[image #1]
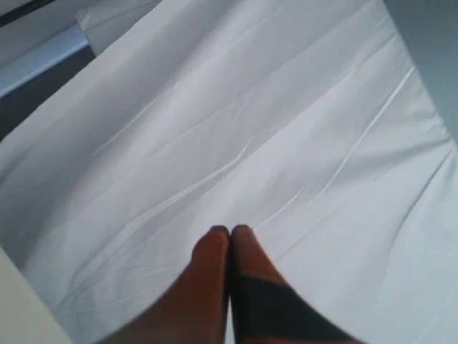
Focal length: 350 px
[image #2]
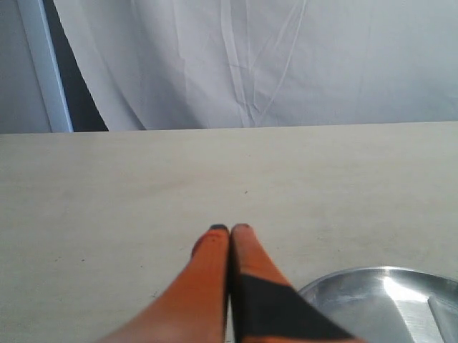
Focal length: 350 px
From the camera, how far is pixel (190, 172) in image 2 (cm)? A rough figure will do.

About 54 cm.

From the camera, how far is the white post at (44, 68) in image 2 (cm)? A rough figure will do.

Close to 99 cm.

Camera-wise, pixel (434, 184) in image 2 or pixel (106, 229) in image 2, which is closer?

Should be pixel (106, 229) in image 2.

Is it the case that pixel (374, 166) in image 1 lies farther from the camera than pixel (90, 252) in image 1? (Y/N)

Y.

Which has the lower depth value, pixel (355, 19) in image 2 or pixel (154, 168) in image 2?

Pixel (154, 168) in image 2 is nearer.

